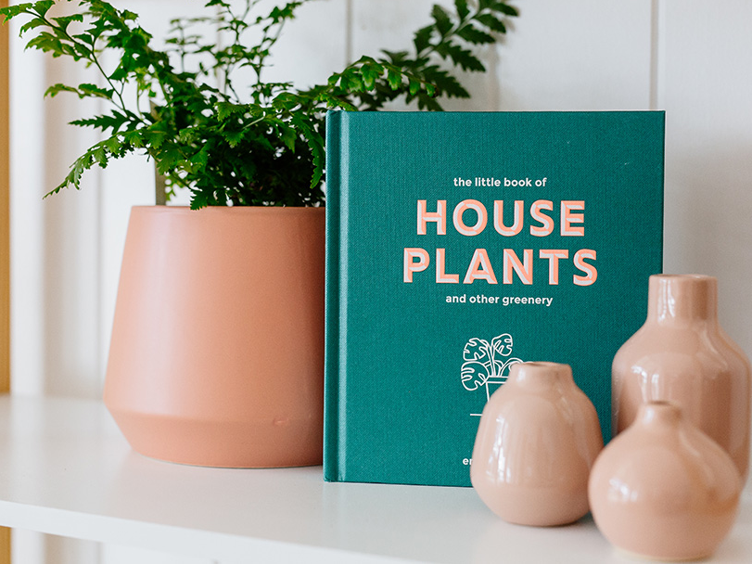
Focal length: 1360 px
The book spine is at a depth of 0.664 m.
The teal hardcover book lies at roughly 0.650 m from the camera.
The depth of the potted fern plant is 0.704 m.
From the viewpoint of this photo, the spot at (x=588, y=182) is 0.644 m away.
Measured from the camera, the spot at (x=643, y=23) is 0.743 m away.
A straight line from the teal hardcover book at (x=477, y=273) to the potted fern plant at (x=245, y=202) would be 0.132 m long.
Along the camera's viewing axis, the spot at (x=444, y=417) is 0.654 m out.
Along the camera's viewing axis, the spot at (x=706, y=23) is 0.729 m out.
